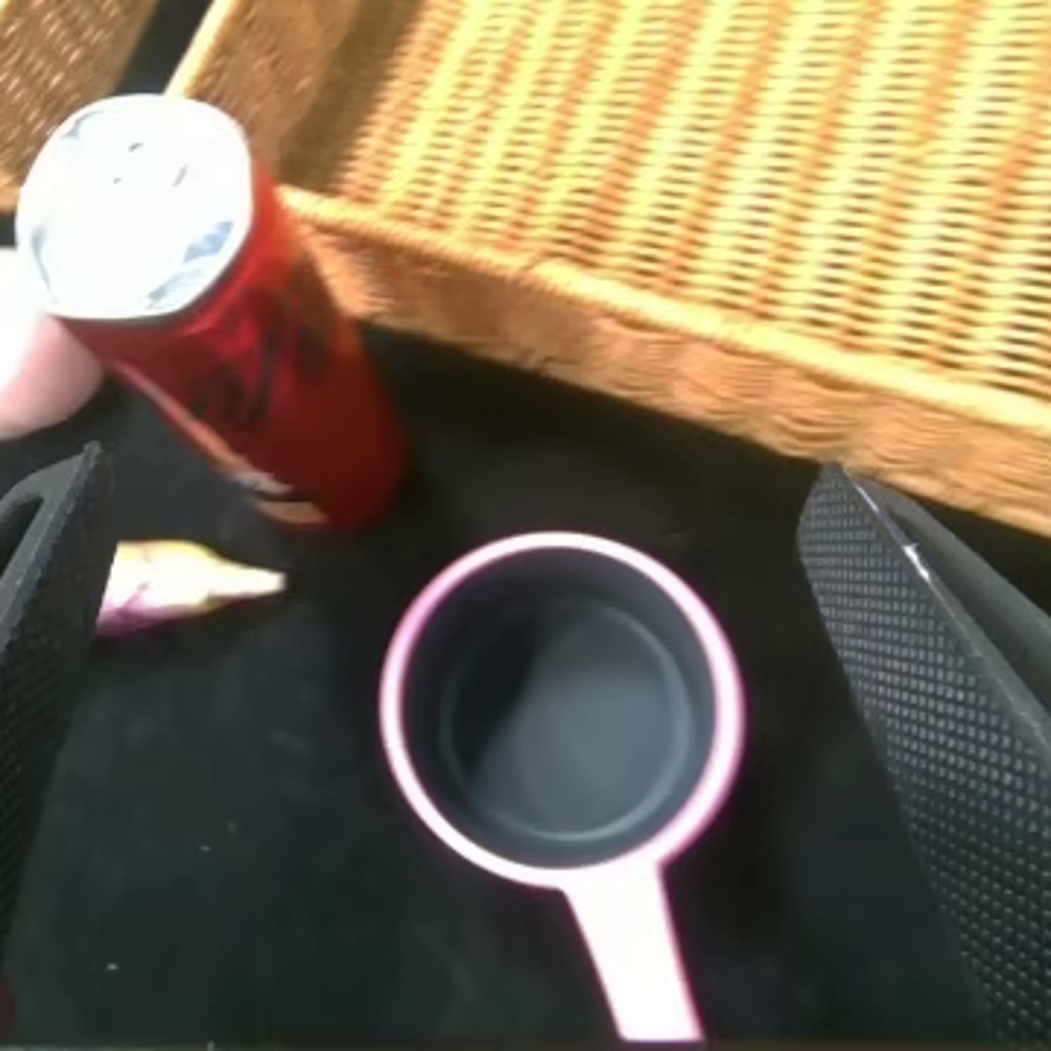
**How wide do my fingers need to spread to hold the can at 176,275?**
Something like 4.9 cm.

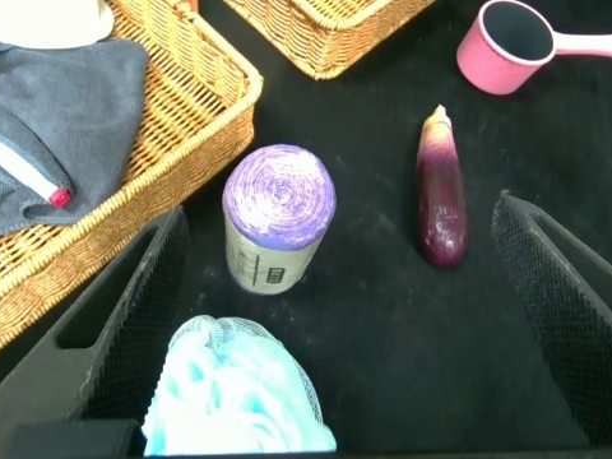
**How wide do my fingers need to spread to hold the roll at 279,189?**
Something like 5.9 cm.

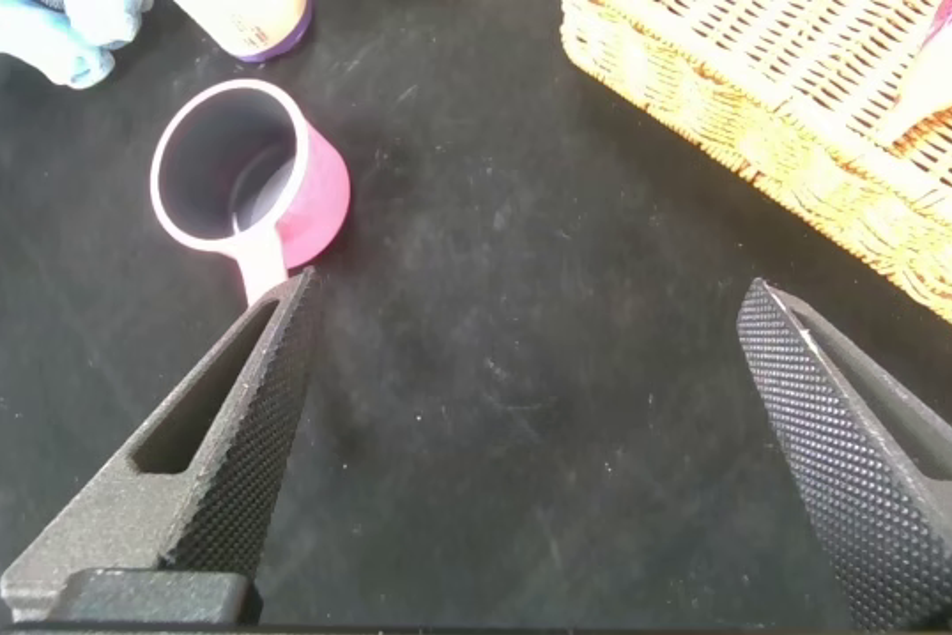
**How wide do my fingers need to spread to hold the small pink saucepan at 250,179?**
Something like 9.7 cm.

